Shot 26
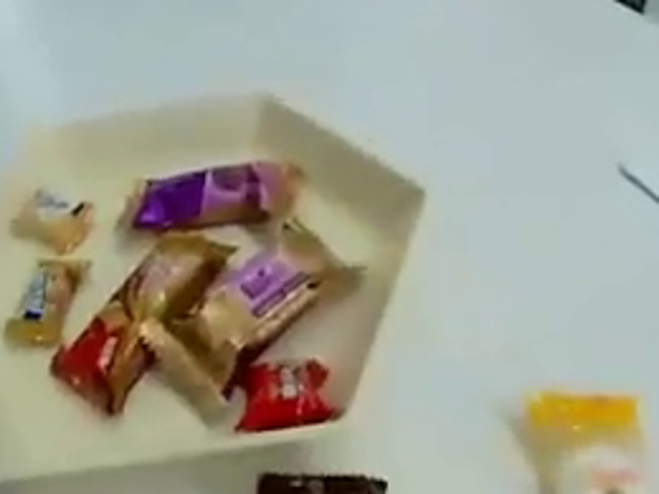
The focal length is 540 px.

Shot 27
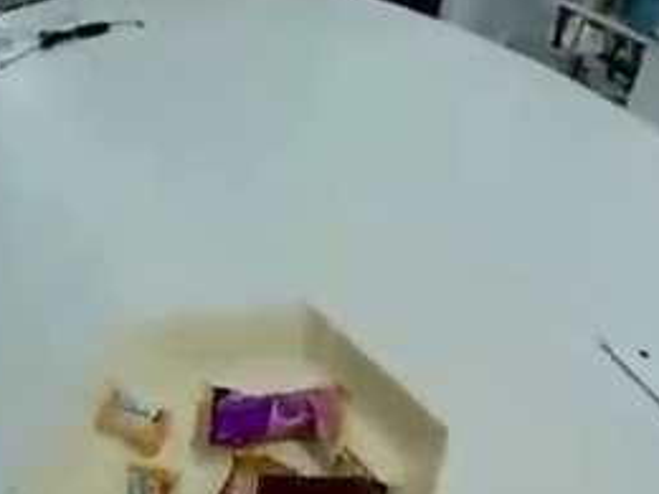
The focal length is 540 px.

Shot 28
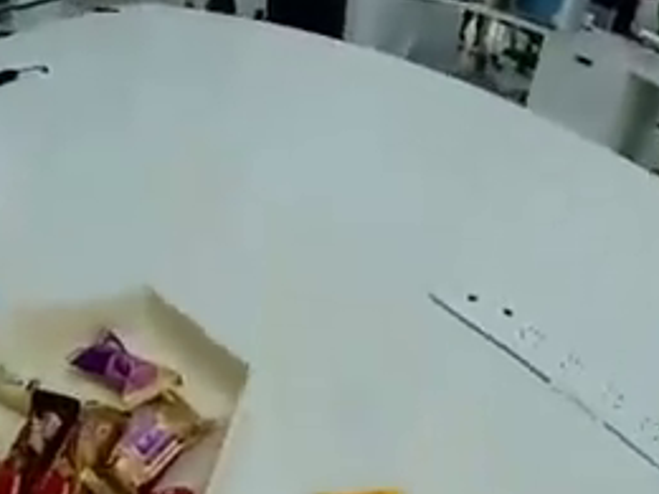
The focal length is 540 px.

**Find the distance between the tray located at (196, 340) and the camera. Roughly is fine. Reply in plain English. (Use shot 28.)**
It's about 14 in away.

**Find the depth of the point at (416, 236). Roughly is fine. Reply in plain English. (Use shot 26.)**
Its depth is about 8 in.

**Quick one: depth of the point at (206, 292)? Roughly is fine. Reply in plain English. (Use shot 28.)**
17 in, roughly.

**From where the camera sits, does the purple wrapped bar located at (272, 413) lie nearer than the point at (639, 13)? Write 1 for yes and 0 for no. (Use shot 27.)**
1

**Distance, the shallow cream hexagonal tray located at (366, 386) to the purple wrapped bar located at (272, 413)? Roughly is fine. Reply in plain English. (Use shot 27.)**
Somewhere around 2 in.

